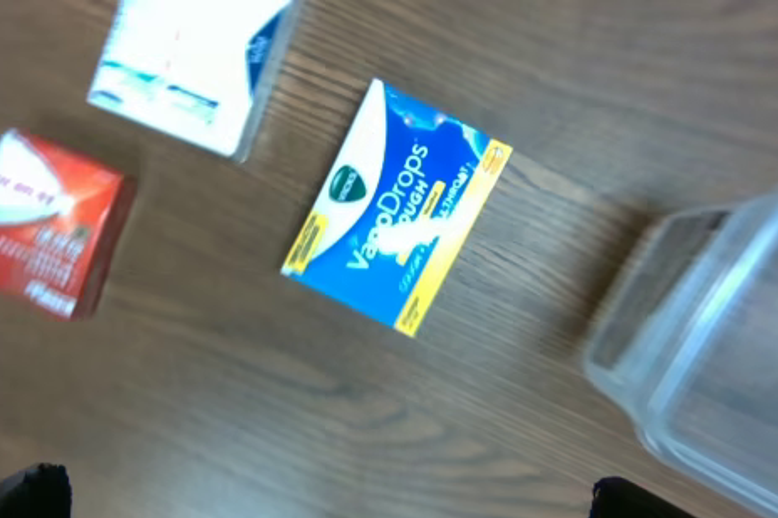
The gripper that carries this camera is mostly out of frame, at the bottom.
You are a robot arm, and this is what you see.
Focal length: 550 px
Q: Are the gripper fingertips closer than 30 in to the container seen at <721, 352>?
A: yes
Q: Along the approach axis only, how far from the fingertips to the red-and-white box seen at <54, 203>? Round it. Use a full sentence.
A: Only counting the approach direction, the red-and-white box seen at <54, 203> is forward of the fingertip plane by 9 in.
Q: Where does the red-and-white box seen at <54, 203> sit laterally compared with the fingertips? Round it. Use a full sentence.
A: The lateral offset of the red-and-white box seen at <54, 203> from the gripper fingertips is 6 in left.
